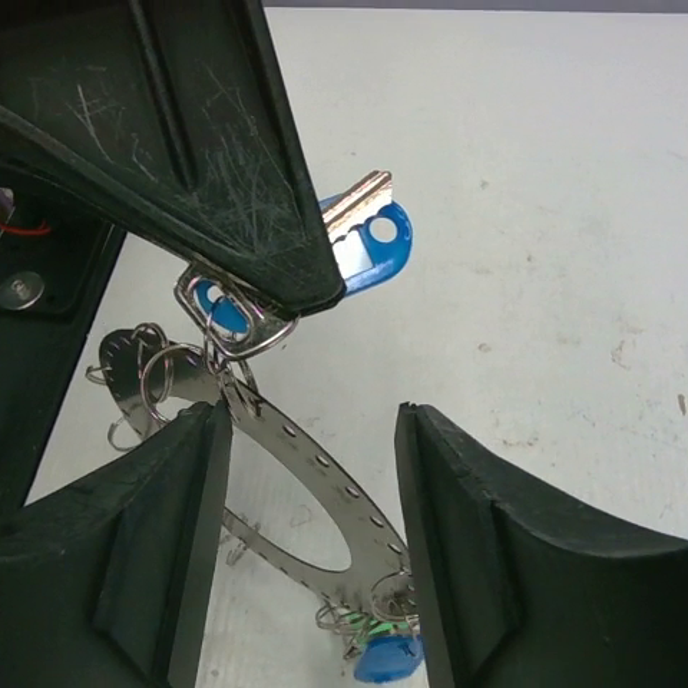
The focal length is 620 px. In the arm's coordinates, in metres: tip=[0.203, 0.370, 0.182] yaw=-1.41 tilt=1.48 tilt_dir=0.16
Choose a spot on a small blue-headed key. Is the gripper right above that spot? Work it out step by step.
Small blue-headed key: pixel (371, 254)
Going straight down, the gripper lands at: (330, 594)
Offset right in the picture ≈ 0.015 m
Offset up in the picture ≈ 0.023 m
Picture right, in the arm's axes = (cos(yaw), sin(yaw)) = (cos(-1.41), sin(-1.41)) = (0.160, -0.987)
Picture up, in the arm's axes = (-sin(yaw), cos(yaw)) = (0.987, 0.160)
Move = offset right × picture right + offset up × picture up = 0.015 × (0.160, -0.987) + 0.023 × (0.987, 0.160) = (0.025, -0.011) m
Goal = tip + move = (0.203, 0.370) + (0.025, -0.011) = (0.228, 0.359) m
Distance to move = √(0.025² + (-0.011)²) = 0.027 m
Lined up (within 0.02 m)? 0.027 ≥ 0.02, so no
